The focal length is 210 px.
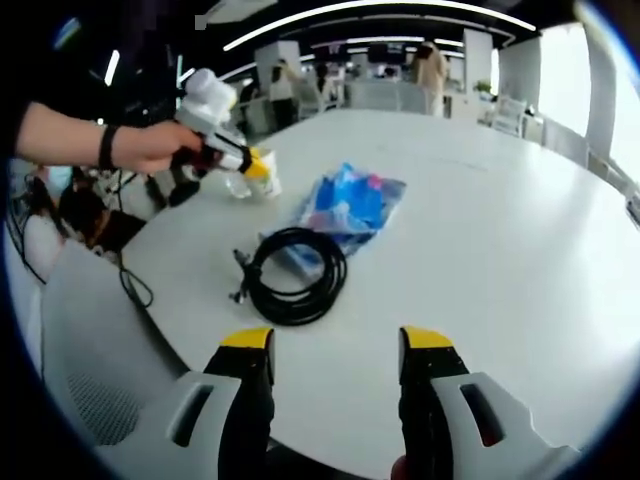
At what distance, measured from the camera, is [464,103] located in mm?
2123

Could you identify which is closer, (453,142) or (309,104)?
(453,142)

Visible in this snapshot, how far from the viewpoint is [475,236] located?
24.8 centimetres

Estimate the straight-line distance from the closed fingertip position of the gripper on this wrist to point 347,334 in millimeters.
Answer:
65

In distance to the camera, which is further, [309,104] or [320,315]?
[309,104]

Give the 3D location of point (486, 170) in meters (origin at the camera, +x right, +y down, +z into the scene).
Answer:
(0.370, -0.152, 0.386)

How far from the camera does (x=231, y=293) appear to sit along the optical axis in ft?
0.747

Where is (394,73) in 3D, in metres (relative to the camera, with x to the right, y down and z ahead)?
(0.966, -2.431, 2.405)

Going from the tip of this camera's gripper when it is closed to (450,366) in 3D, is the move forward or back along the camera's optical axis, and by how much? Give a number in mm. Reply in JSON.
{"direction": "back", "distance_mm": 69}

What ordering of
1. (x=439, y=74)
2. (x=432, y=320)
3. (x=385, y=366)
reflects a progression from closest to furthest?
1. (x=385, y=366)
2. (x=432, y=320)
3. (x=439, y=74)

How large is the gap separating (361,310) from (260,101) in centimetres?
424.8

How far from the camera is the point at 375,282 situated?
0.221 m

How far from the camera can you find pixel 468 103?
2.100 m

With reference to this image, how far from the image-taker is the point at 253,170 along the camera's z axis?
0.971 ft

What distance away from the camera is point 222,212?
36.8cm

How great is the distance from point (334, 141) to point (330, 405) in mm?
610

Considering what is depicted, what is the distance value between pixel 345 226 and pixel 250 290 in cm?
13.0

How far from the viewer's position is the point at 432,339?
0.080 m

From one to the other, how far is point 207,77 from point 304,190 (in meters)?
0.259

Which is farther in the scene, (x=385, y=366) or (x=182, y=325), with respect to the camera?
(x=182, y=325)

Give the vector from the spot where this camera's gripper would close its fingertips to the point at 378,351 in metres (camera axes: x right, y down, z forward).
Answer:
(0.031, 0.048, 0.037)

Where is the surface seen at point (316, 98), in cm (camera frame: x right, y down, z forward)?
(-19.8, -194.6, 257.6)

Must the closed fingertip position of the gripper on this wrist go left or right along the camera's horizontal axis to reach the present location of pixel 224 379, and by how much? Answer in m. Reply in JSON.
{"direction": "left", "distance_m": 0.050}

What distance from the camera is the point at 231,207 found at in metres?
0.375

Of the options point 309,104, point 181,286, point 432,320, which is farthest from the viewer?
point 309,104

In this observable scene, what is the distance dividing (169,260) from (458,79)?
17.620 ft

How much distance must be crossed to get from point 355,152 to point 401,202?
23.7 cm
